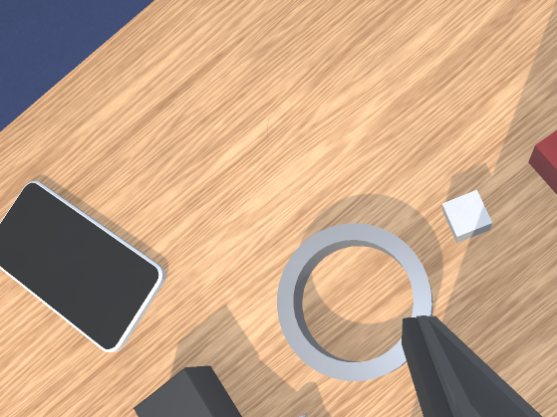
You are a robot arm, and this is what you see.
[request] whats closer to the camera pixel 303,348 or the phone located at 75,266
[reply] pixel 303,348
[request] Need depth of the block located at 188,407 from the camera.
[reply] 35.8 cm
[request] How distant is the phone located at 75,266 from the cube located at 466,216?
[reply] 28.5 cm
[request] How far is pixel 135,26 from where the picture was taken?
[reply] 49.0 cm
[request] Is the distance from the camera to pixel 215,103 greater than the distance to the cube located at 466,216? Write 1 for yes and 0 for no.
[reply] 1
